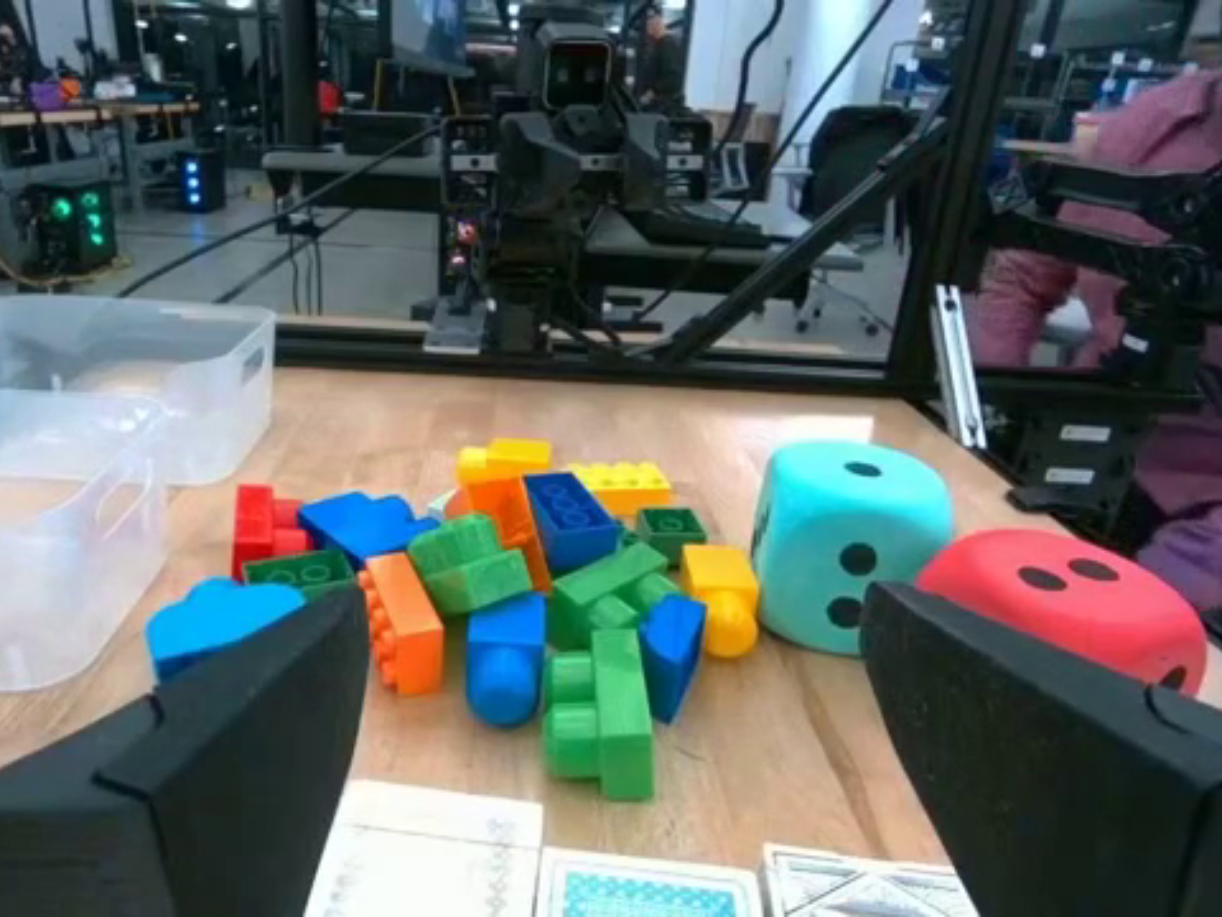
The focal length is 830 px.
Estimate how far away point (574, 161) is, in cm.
48.4
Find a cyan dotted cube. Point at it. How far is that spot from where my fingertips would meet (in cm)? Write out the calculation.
Where the fingertips would meet: at (610, 611), depth ≈ 11.0 cm
Cyan dotted cube: at (851, 523), depth ≈ 35.8 cm
Ahead = object depth − fingertip depth = 35.8 − 11.0 = 24.8 cm
Right of the fingertips ≈ 12.8 cm
Down from the fingertips ≈ 0.5 cm
Total distance = √(ahead² + right² + down²) = √(24.8² + 12.8² + 0.5²) = 27.9 cm
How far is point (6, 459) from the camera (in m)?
0.492
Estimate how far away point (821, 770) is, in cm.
31.6
